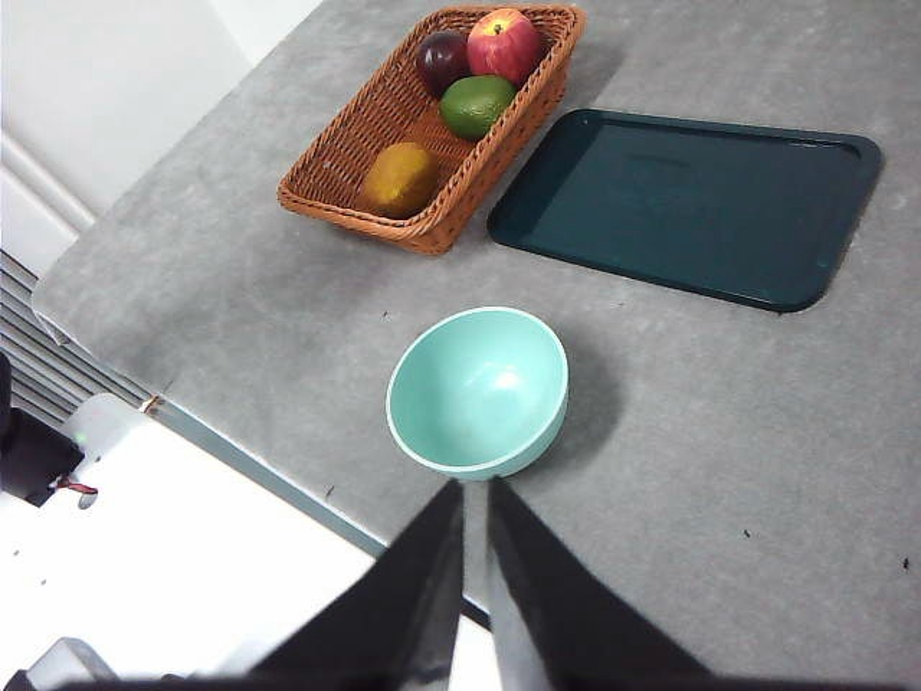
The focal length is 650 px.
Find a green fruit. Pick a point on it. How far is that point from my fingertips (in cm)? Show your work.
Where the fingertips would meet: pixel (477, 499), depth ≈ 12.3 cm
Green fruit: pixel (475, 105), depth ≈ 57.5 cm
Forward = object depth − fingertip depth = 57.5 − 12.3 = 45.2 cm
Right of the fingertips ≈ 0.2 cm
Down from the fingertips ≈ -24.0 cm
Distance = √(forward² + right² + down²) = √(45.2² + 0.2² + (-24.0)²) = 51.2 cm
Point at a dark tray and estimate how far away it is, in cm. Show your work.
Position in the image: (690, 203)
Opposite edges: (530, 157), (854, 232)
Span in pixels = √((854 − 530)² + (232 − 157)²) = 333 px
True span ≈ 27.1 cm
Distance = focal length × true span ÷ span in pixels = 650 × 27.1 ÷ 333 = 52.9 cm
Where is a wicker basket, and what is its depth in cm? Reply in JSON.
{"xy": [347, 157], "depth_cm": 63.3}
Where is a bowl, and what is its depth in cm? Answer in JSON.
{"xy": [478, 389], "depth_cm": 46.7}
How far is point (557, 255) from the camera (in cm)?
51.4
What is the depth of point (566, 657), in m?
0.069
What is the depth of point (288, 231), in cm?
66.1
